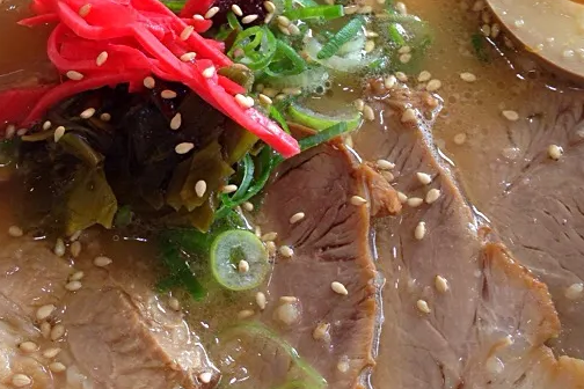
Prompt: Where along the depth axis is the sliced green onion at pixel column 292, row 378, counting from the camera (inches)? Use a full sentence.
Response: Seen from the camera, the sliced green onion at pixel column 292, row 378 lies at a depth of 9.9 inches.

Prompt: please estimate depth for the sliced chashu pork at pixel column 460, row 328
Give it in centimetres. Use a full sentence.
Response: Looking through the camera, the sliced chashu pork at pixel column 460, row 328 is about 25.3 centimetres away.

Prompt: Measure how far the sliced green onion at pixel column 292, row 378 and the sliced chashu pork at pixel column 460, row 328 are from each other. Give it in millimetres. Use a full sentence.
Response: In the real scene, the sliced green onion at pixel column 292, row 378 and the sliced chashu pork at pixel column 460, row 328 are separated by 36 millimetres, point to point.

